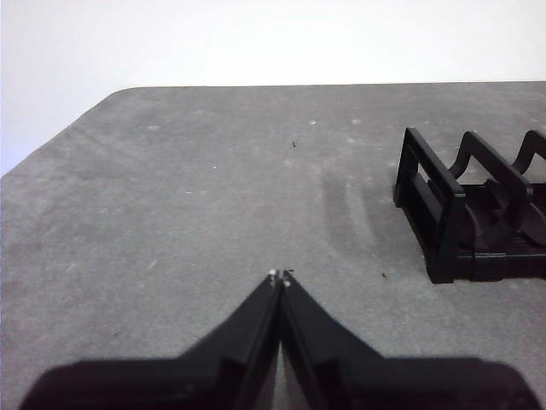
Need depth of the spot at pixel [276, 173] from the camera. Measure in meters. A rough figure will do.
0.45 meters
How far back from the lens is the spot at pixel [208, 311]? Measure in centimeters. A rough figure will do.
28 centimeters
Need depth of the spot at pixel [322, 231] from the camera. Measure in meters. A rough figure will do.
0.35 meters
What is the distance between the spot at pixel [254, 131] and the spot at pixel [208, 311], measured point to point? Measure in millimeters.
338 millimeters
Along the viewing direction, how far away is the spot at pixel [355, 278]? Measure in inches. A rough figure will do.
12 inches
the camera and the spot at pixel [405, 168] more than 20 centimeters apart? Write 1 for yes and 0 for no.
1
